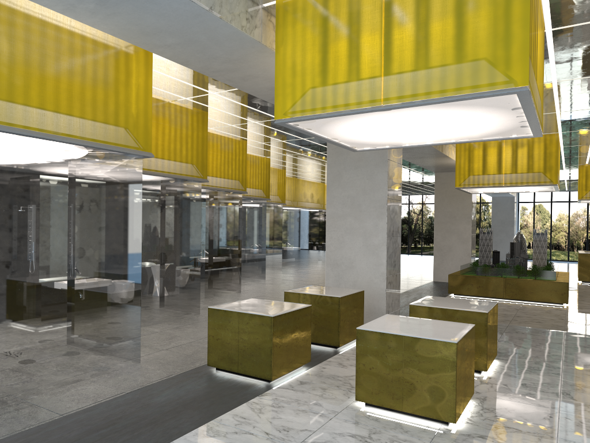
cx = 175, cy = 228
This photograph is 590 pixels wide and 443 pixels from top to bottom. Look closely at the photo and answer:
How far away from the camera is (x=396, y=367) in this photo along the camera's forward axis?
6773mm

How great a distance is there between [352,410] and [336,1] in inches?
224

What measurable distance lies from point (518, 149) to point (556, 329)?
730cm

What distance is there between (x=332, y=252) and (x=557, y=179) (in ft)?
31.2

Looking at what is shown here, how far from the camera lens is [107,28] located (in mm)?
6955

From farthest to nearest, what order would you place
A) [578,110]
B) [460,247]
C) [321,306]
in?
[460,247] > [578,110] > [321,306]

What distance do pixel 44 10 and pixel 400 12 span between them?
4.93 m

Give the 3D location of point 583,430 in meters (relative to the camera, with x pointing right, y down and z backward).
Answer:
(5.31, 2.63, -6.41)

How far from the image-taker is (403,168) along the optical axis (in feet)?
89.5

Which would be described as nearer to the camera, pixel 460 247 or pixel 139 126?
pixel 139 126

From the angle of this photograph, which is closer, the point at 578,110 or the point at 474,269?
the point at 578,110

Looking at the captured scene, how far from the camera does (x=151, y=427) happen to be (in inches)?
248

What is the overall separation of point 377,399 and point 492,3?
5185 millimetres

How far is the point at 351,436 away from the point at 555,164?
1583cm

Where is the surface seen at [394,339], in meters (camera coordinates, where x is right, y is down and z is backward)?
(3.01, 1.52, -6.78)

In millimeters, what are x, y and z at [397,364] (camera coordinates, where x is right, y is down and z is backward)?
(3049, 1865, -6758)

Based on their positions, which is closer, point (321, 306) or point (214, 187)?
point (321, 306)

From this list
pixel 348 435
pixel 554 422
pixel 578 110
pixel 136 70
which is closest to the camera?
pixel 348 435

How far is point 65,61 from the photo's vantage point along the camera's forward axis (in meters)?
7.63

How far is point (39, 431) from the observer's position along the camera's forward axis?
6132 millimetres

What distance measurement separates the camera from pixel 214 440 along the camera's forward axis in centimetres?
594

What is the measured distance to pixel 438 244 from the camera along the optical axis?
24251 millimetres

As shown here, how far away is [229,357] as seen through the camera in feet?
27.8
